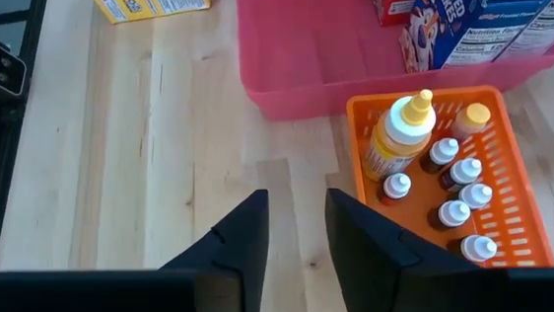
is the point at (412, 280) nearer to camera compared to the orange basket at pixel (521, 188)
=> yes
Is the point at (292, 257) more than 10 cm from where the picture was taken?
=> yes
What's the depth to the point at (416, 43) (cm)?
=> 27.7 cm
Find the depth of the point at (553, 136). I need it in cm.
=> 27.8 cm
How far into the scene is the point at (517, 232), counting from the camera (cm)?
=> 21.7 cm
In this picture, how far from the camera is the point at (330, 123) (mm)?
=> 301 mm
